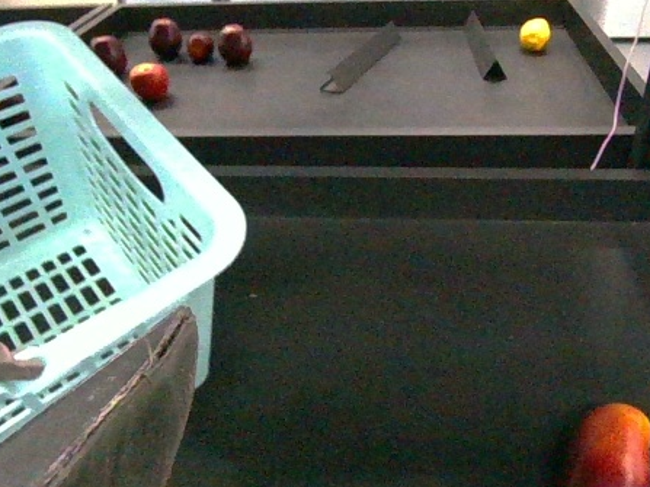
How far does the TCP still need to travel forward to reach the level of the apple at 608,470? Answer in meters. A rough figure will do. About 0.21 meters
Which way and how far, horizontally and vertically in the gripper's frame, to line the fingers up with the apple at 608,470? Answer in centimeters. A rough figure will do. 16 centimeters right, then 33 centimeters down
